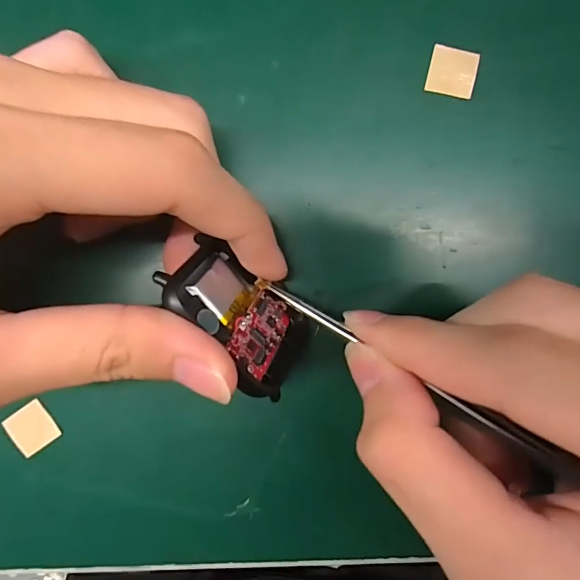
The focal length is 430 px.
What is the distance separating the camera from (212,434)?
5.81 inches

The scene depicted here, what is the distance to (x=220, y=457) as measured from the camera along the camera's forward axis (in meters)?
0.147

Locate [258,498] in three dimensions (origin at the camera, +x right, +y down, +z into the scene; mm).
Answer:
(-11, 73, 149)

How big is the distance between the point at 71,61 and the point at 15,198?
0.210 ft

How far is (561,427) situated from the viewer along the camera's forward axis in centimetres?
8.8

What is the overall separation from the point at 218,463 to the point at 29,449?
0.215 ft

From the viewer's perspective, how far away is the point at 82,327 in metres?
0.102

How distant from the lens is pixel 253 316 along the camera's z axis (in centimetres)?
13.1

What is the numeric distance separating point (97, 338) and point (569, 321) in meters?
0.110

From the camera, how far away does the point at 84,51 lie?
0.410 ft

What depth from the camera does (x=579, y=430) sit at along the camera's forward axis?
0.283 ft

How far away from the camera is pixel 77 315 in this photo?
103 millimetres

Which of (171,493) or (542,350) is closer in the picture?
(542,350)

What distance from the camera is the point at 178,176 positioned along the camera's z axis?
9.5 centimetres

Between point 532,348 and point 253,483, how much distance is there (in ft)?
0.336

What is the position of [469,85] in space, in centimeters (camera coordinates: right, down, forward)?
(5.9, -6.8, 14.2)

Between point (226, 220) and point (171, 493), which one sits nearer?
point (226, 220)

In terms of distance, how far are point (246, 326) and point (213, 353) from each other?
2.2 centimetres

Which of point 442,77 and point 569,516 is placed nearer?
point 569,516

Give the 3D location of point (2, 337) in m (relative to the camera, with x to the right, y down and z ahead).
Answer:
(-0.065, 0.011, 0.097)
